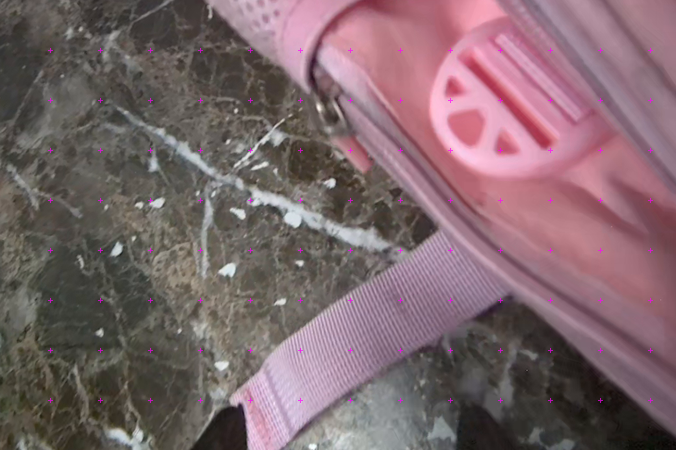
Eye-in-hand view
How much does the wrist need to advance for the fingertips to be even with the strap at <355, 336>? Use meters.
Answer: 0.05 m
